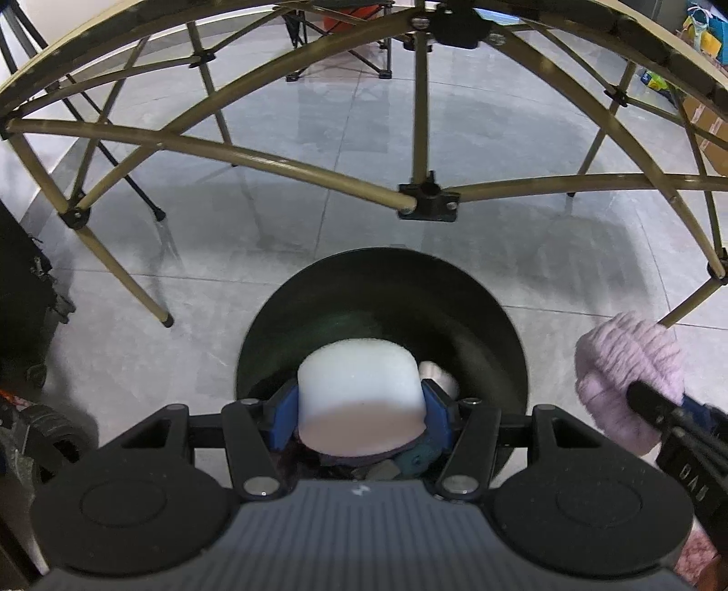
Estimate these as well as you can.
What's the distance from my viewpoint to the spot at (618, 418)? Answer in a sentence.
It's 16.7 cm away.

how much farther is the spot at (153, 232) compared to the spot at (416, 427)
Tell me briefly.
52.8 cm.

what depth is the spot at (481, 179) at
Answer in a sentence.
I'd say 70.5 cm.

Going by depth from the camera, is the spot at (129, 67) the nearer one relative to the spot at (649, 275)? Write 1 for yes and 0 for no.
1

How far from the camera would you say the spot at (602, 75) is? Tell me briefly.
About 118.1 cm.

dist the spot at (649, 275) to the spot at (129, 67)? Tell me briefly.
About 108.8 cm.

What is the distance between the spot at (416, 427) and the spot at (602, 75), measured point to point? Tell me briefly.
Roughly 211.3 cm in a straight line.

